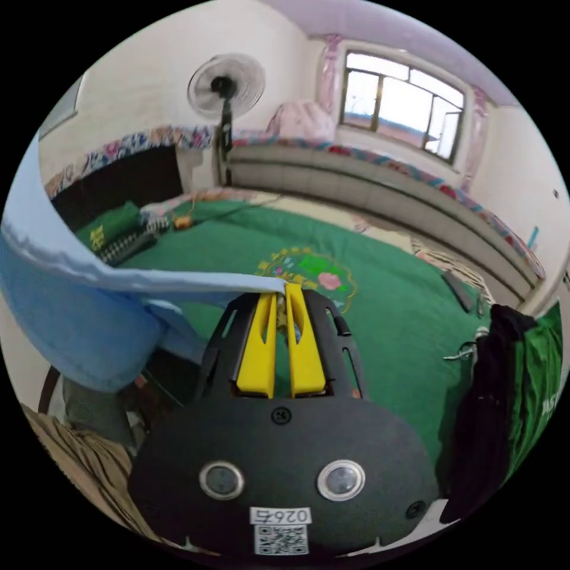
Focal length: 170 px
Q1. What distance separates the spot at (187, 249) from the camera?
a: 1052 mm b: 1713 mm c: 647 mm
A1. c

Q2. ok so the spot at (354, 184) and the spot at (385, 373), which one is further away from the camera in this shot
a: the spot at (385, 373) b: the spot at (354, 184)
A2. b

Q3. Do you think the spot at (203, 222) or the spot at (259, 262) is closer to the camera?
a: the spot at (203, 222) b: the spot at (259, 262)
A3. b

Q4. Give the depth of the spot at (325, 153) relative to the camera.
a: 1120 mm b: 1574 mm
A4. a

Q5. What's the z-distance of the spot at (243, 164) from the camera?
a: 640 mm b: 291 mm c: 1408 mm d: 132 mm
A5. c

